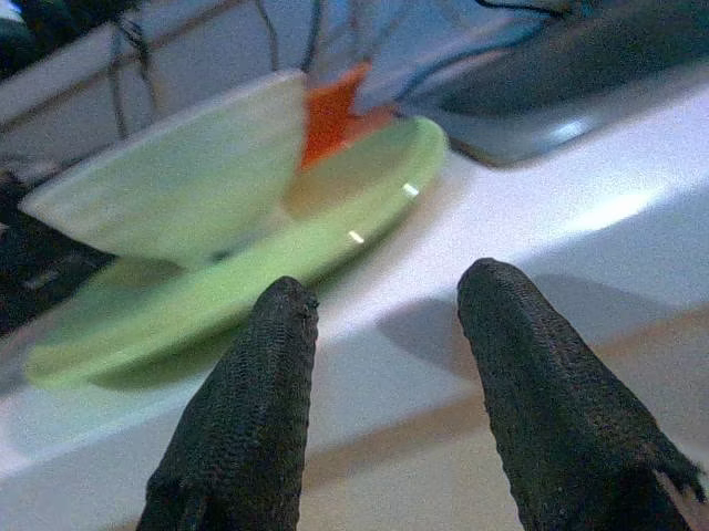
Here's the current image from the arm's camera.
**Range to the spot at (396, 237) in cm?**
Close to 15.8 centimeters.

**Range to the spot at (389, 280) in cm?**
Close to 13.7 centimeters.

**Range to the spot at (545, 450) in cm?**
Close to 6.5 centimeters.

**Range to the spot at (636, 419) in cm?**
Close to 5.8 centimeters.

**Range to the spot at (543, 441) in cm?**
Close to 6.5 centimeters.

**Range to the spot at (114, 75) in cm?**
Close to 56.9 centimeters.

